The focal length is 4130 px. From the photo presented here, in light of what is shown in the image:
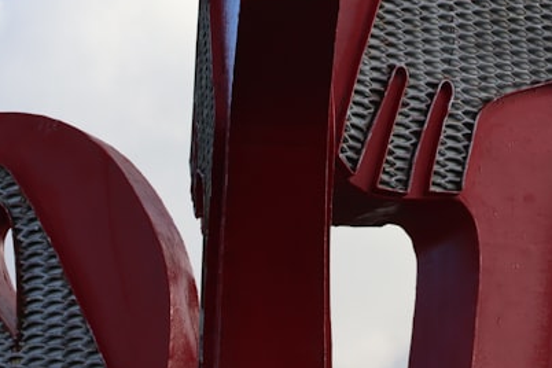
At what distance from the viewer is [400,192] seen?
11759 millimetres

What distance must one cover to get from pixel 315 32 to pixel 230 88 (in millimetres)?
611

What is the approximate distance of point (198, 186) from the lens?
12578 millimetres

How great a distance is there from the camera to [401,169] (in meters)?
11.8

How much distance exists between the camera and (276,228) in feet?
32.2

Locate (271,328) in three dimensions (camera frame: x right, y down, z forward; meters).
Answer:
(-0.01, 0.35, 9.98)

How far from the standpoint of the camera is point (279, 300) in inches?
392

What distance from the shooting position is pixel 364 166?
11672 mm

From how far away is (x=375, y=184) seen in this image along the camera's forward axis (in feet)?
38.4

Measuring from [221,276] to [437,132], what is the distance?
2061mm

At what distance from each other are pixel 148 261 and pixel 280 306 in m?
2.17

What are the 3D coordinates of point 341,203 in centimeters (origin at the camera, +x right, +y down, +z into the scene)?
(19, 6, 1188)

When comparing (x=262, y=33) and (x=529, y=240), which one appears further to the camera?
(x=529, y=240)

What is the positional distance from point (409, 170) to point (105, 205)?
1086 millimetres

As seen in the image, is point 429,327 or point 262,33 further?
point 429,327

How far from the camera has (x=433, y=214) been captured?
39.5 ft

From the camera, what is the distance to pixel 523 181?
1202cm

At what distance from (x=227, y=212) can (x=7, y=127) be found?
3.12 meters

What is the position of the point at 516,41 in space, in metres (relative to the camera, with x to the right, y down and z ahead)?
(0.71, -0.42, 12.20)

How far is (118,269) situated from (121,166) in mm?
323
